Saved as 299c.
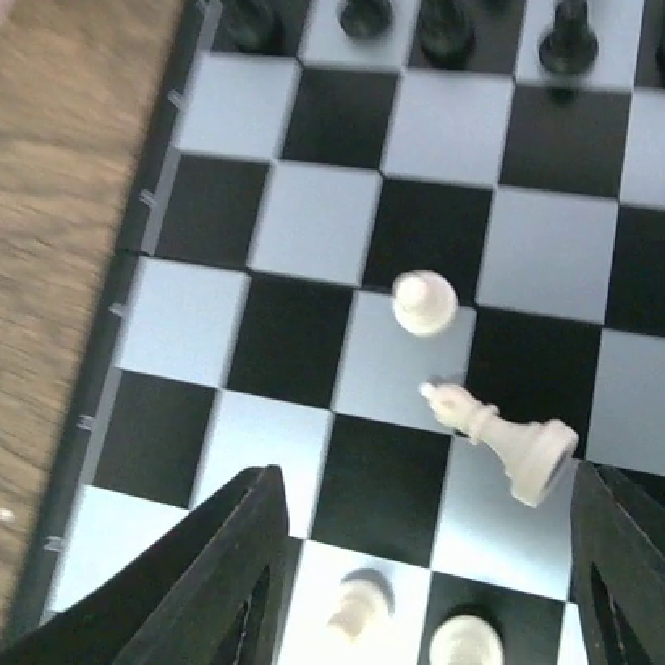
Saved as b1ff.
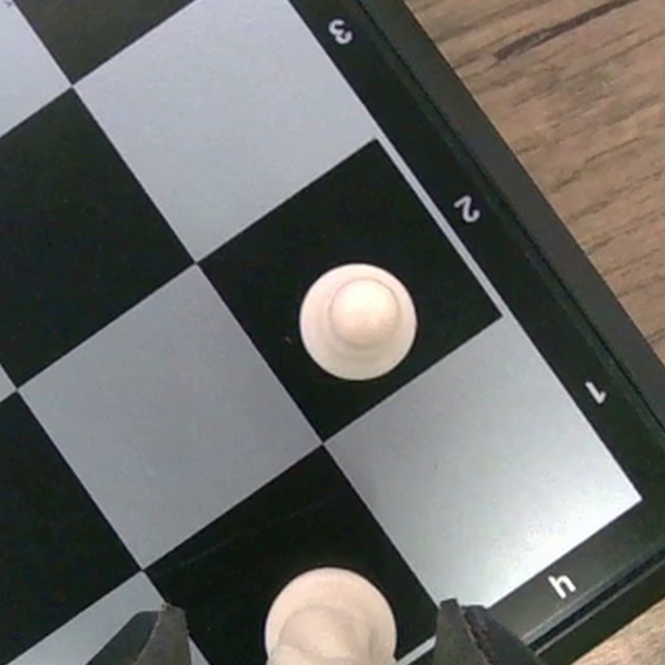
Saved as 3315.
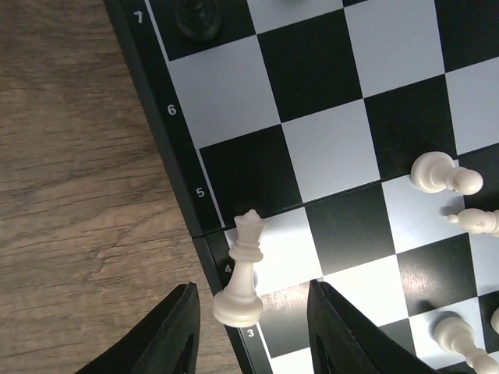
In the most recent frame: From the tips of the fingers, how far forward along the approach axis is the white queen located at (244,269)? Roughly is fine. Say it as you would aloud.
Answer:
nineteen millimetres
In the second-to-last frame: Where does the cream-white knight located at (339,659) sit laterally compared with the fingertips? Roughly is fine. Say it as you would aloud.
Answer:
right by three millimetres
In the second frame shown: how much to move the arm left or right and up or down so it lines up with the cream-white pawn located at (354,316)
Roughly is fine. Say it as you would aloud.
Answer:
right by five millimetres; up by thirty-six millimetres
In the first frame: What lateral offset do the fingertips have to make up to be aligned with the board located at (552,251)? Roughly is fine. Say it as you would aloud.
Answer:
right by thirty-two millimetres
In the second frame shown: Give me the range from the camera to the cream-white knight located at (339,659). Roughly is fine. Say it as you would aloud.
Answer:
ninety-five millimetres
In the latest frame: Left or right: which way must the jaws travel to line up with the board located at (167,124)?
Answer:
left
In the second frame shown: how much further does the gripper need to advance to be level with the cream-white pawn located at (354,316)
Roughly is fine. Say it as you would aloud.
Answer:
sixteen millimetres
